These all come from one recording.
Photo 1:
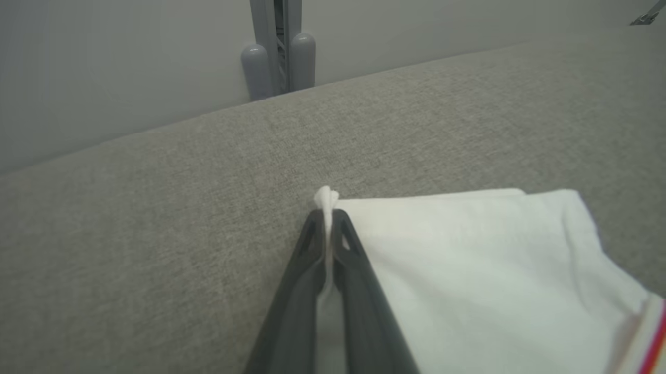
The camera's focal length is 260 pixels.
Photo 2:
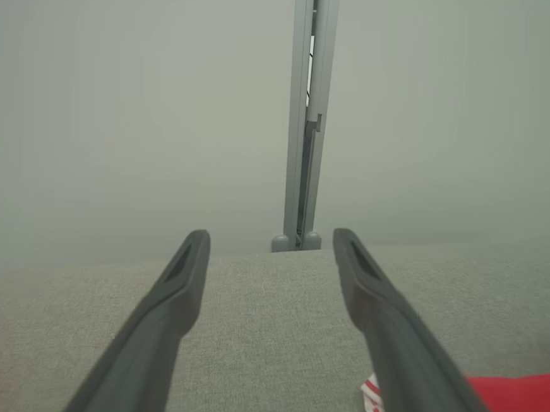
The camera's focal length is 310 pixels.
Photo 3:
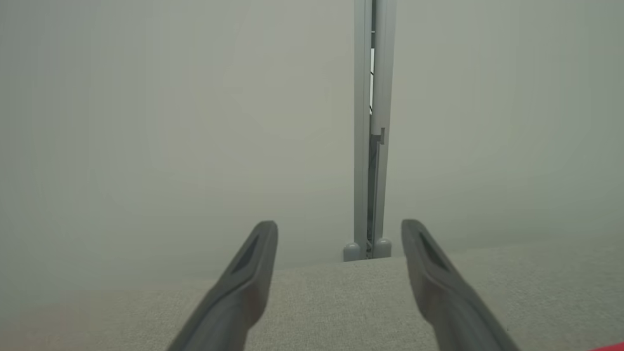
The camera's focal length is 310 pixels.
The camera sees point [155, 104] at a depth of 61.6 cm.
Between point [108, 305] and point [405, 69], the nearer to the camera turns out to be point [108, 305].
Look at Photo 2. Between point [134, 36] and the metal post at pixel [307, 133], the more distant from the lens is the metal post at pixel [307, 133].
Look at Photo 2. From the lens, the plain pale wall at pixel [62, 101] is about 53.8 cm away.
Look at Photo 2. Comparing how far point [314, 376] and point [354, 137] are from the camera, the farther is point [354, 137].
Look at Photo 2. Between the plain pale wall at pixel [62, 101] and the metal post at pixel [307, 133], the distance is 44.9 cm.
